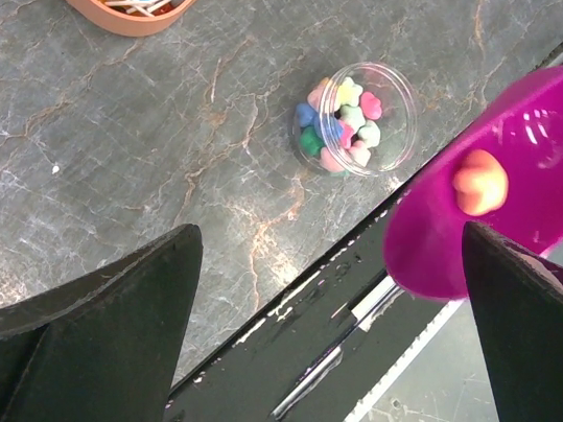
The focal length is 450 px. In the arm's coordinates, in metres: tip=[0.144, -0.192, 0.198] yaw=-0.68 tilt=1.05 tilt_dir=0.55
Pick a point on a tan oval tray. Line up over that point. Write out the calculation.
Tan oval tray: pixel (126, 25)
Where the gripper would land: (195, 218)
Error right in the image ≈ -0.050 m
Error up in the image ≈ 0.116 m
Image right, in the arm's axes = (cos(yaw), sin(yaw)) = (cos(-0.68), sin(-0.68)) = (0.778, -0.629)
Image up, in the arm's axes = (-sin(yaw), cos(yaw)) = (0.629, 0.778)
Move = error right * image right + error up * image up = -0.050 * (0.778, -0.629) + 0.116 * (0.629, 0.778) = (0.034, 0.122) m
New position = tip + move = (0.144, -0.192) + (0.034, 0.122) = (0.178, -0.070) m
Distance to move = sqrt(0.034^2 + 0.122^2) = 0.127 m
Lined up before the move (within 0.02 m)? 0.127 >= 0.02, so no
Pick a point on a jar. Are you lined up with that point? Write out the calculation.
Jar: pixel (381, 80)
Where the gripper would land: (195, 218)
Error right in the image ≈ 0.157 m
Error up in the image ≈ 0.117 m
Image right, in the arm's axes = (cos(yaw), sin(yaw)) = (cos(-0.68), sin(-0.68)) = (0.778, -0.629)
Image up, in the arm's axes = (-sin(yaw), cos(yaw)) = (0.629, 0.778)
Move = error right * image right + error up * image up = 0.157 * (0.778, -0.629) + 0.117 * (0.629, 0.778) = (0.196, -0.008) m
New position = tip + move = (0.144, -0.192) + (0.196, -0.008) = (0.340, -0.200) m
Distance to move = sqrt(0.196^2 + (-0.008)^2) = 0.196 m
Lined up (within 0.02 m)? 0.196 >= 0.02, so no
